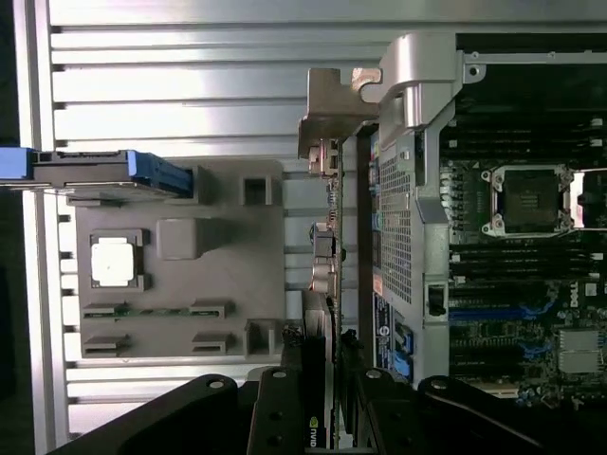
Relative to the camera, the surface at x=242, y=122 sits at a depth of 39.6cm.
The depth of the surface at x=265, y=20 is 39.3cm.
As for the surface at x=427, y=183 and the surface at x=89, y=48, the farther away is the surface at x=89, y=48.
